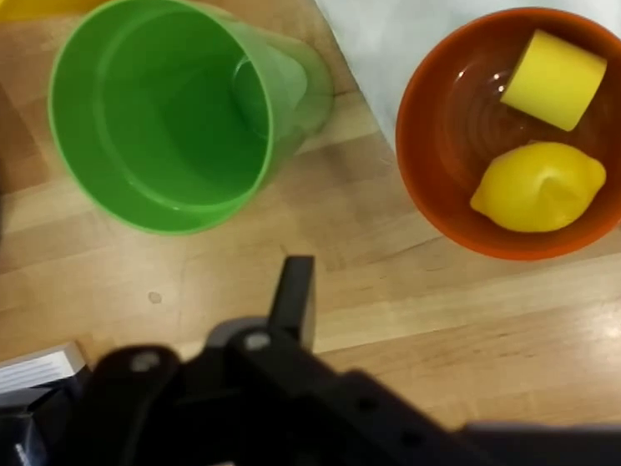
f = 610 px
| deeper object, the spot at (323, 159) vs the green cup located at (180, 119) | The spot at (323, 159) |
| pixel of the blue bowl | Not found |
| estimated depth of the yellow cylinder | 263 mm |
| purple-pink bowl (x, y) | Not in frame |
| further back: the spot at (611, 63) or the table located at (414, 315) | The table located at (414, 315) |
